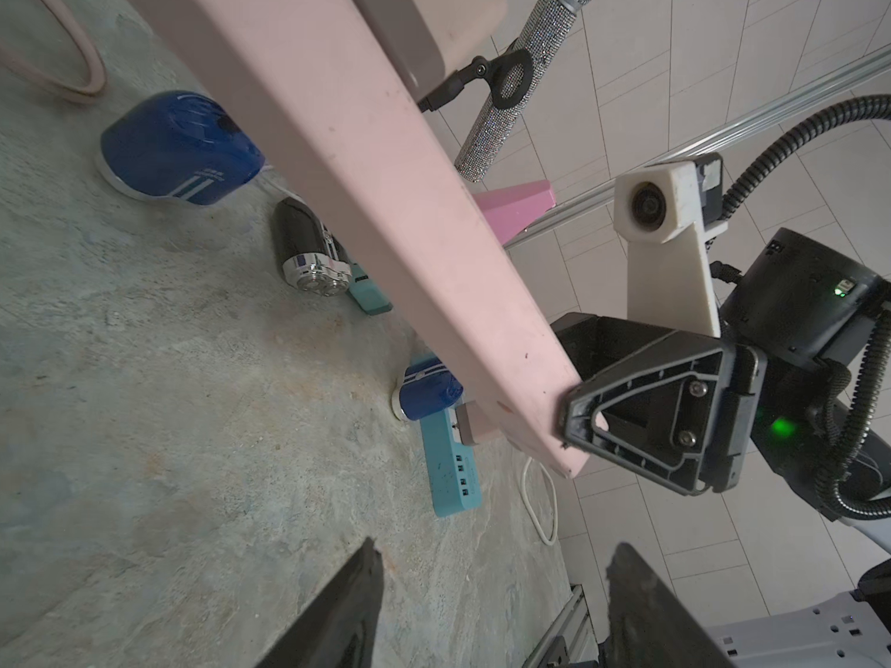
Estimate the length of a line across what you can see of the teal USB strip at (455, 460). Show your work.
True size ≈ 5.0 cm
Edges: (427, 467), (473, 457)
Size in pixels = √((473 - 427)² + (467 - 457)²) = 47 px
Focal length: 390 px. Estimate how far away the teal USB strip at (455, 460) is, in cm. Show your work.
Depth = focal length · true size / size in pixels = 390 · 5.0 / 47 = 41.5 cm
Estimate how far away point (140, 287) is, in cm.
20.1
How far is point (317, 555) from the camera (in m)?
0.25
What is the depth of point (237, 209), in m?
0.28
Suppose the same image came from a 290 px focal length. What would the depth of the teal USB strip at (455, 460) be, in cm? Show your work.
Depth = focal length · true size / size in pixels = 290 · 5.0 / 47 = 30.9 cm
